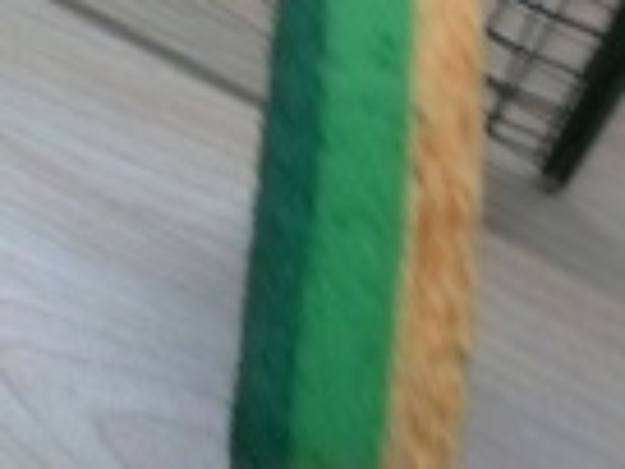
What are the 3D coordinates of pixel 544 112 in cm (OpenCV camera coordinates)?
(5.5, -2.8, 24.4)

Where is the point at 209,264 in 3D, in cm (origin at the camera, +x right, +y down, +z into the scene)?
(-2.3, 0.7, 22.4)

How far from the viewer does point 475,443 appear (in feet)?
0.678

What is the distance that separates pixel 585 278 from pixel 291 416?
12.7cm

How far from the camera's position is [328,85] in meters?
0.124

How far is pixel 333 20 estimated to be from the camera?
0.129m

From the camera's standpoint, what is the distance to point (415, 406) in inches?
4.52

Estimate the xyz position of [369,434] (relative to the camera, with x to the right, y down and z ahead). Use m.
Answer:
(0.007, 0.023, 0.115)

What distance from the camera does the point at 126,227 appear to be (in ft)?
0.747

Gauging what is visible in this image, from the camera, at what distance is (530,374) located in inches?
8.43

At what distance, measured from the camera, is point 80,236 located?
22.6 cm

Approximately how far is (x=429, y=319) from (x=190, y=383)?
0.105 metres

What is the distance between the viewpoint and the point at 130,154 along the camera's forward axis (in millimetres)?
237

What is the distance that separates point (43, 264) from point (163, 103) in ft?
0.162

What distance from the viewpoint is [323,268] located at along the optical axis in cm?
11.7
